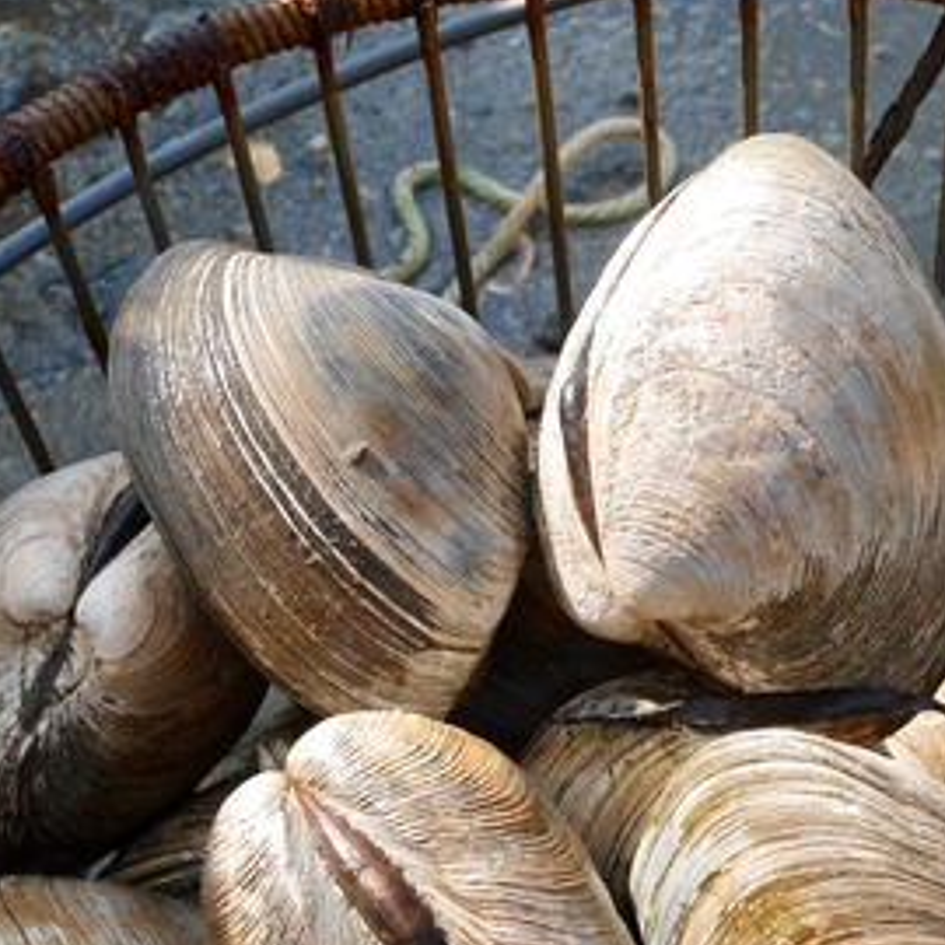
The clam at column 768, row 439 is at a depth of 52.7 cm.
